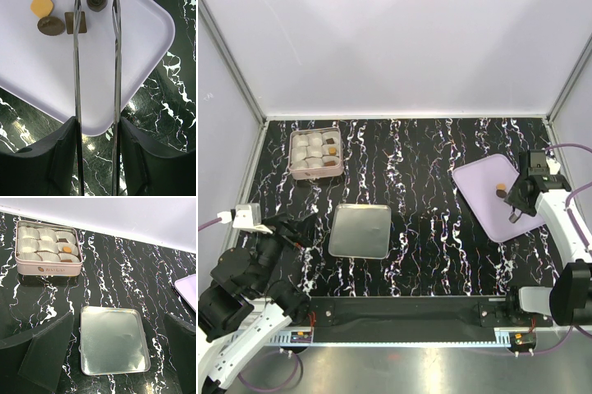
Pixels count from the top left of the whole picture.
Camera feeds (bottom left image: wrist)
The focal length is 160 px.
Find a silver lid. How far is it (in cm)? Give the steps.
Pixel: (112, 341)
Opposite edges: (111, 307), (116, 373)
Size in pixels = √((116 − 111)² + (373 − 307)²) = 66 px
True size ≈ 18.8 cm
Distance = focal length × true size / size in pixels = 160 × 18.8 / 66 = 45.6 cm
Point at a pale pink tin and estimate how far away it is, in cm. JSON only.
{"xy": [47, 269], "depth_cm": 46.3}
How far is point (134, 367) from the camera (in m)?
0.41
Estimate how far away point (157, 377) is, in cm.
42.3
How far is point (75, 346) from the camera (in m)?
0.39
